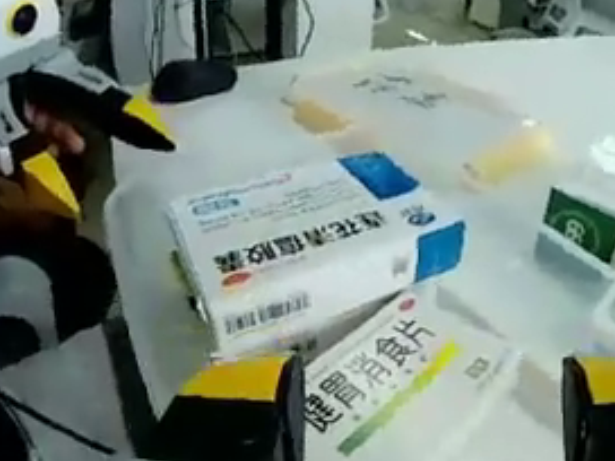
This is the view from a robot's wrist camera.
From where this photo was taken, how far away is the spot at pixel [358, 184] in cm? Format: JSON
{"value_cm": 24.1}
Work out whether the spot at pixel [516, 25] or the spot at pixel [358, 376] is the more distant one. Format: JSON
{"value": "spot at pixel [516, 25]"}
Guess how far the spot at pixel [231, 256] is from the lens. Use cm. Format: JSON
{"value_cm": 19.8}
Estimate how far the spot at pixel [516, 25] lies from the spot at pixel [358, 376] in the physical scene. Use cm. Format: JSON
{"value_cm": 365.7}
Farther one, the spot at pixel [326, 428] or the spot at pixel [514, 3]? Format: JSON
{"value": "spot at pixel [514, 3]"}
